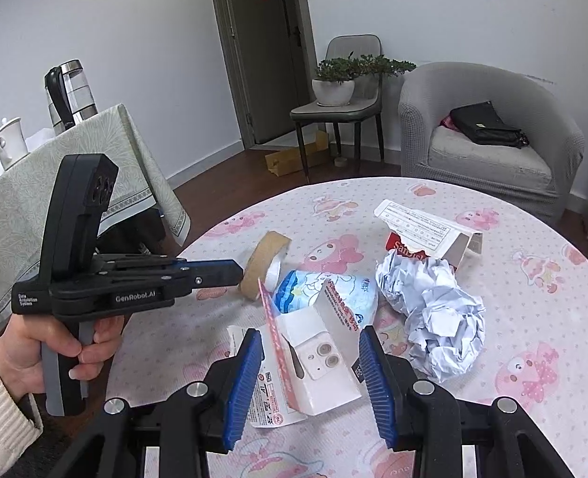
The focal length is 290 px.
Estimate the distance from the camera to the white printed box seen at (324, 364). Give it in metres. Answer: 0.139 meters.
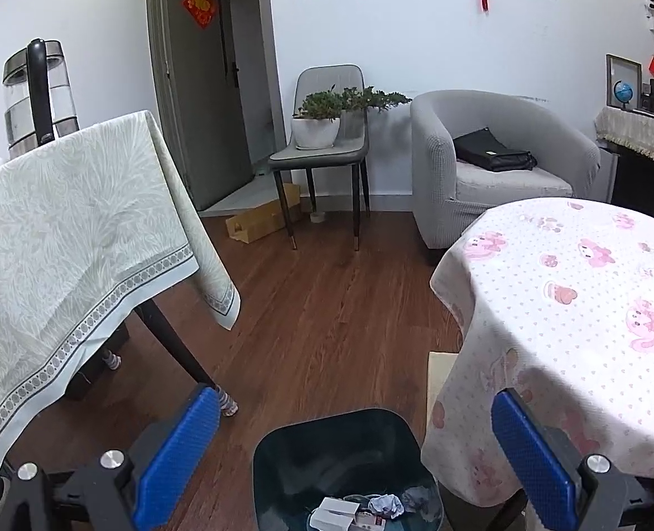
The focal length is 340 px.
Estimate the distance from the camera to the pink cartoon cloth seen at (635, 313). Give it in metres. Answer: 0.211 meters.
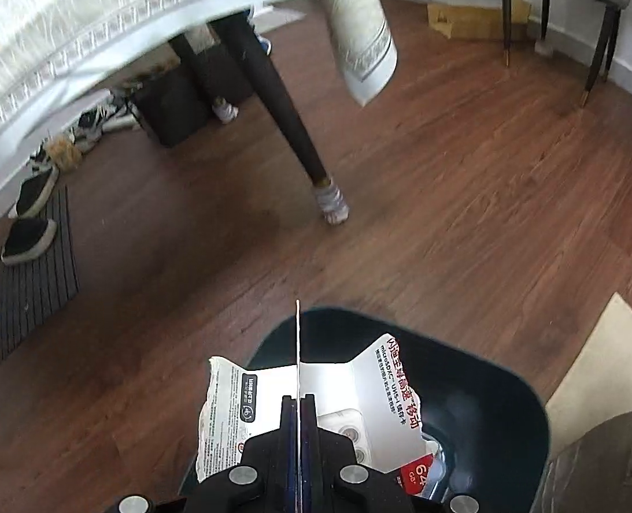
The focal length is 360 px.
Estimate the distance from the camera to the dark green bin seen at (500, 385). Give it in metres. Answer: 0.220 meters.
